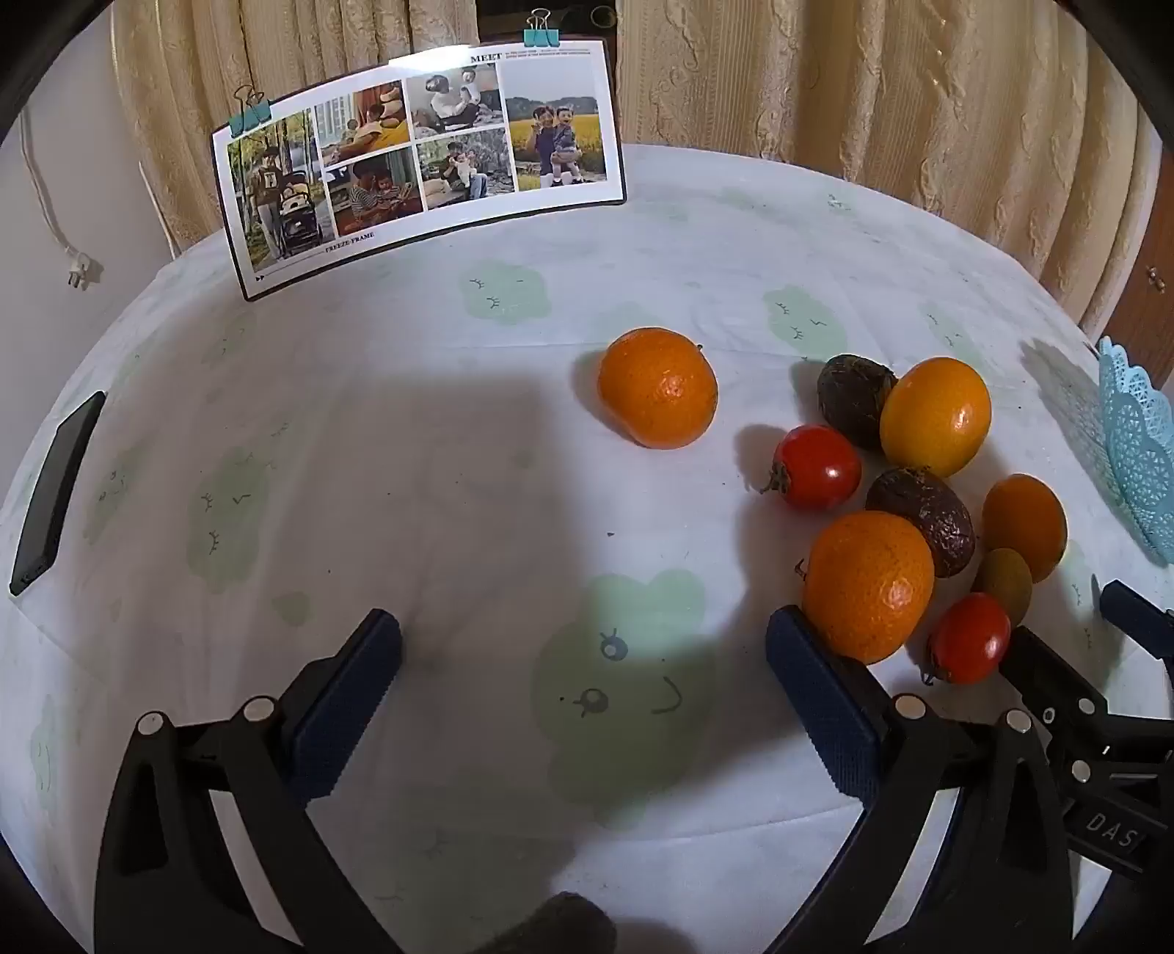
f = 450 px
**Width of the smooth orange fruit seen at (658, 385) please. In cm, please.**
The breadth of the smooth orange fruit seen at (658, 385) is about 3.9 centimeters.

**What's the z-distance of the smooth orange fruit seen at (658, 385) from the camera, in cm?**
The estimated depth of the smooth orange fruit seen at (658, 385) from the camera is 12.6 centimeters.

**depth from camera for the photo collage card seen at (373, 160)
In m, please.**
The z-distance from the camera to the photo collage card seen at (373, 160) is 0.221 meters.

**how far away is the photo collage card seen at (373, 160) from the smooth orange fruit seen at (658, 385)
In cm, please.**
Between the smooth orange fruit seen at (658, 385) and the photo collage card seen at (373, 160), the distance is 26.8 centimeters.

